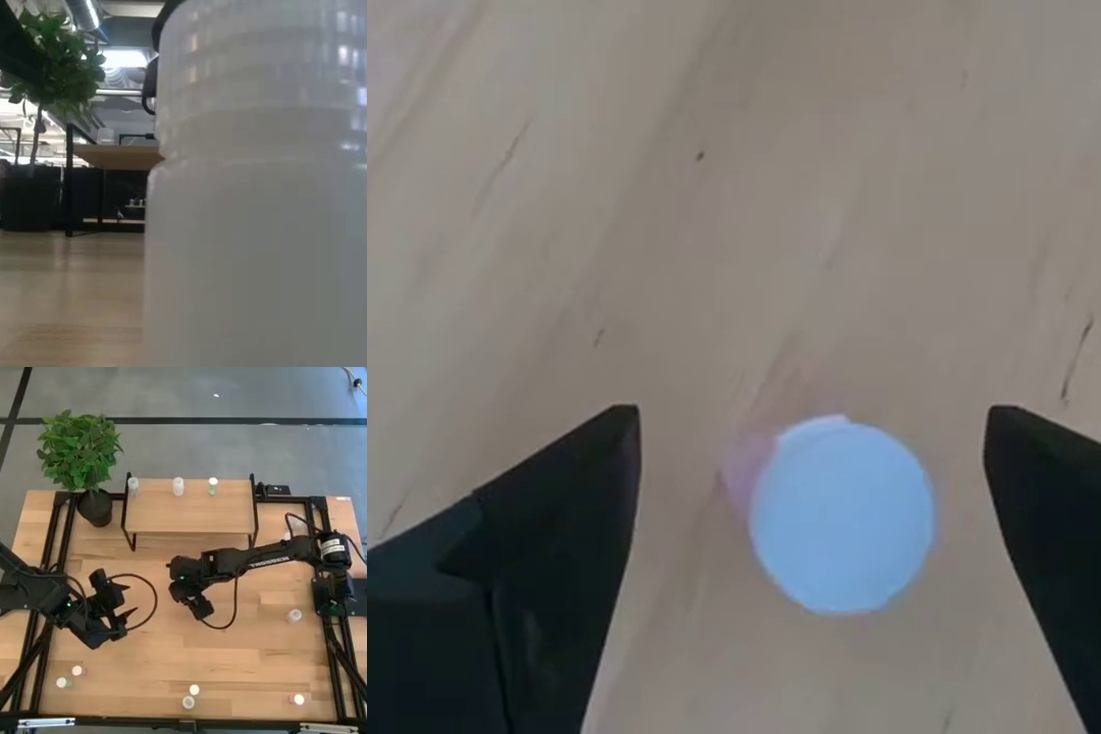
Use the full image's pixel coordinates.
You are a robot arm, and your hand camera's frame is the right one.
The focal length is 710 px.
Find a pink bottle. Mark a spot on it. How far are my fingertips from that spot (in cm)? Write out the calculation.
Where the fingertips would meet: at (818, 452), depth ≈ 10.9 cm
Pink bottle: at (840, 508), depth ≈ 10.0 cm
Ahead = object depth - fingertip depth = 10.0 - 10.9 = -0.9 cm
Right of the fingertips ≈ 0.2 cm
Down from the fingertips ≈ 0.6 cm
Distance = √(ahead² + right² + down²) = √((-0.9)² + 0.2² + 0.6²) = 1.1 cm
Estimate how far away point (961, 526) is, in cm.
16.3
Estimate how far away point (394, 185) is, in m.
0.155
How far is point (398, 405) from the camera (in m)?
0.151
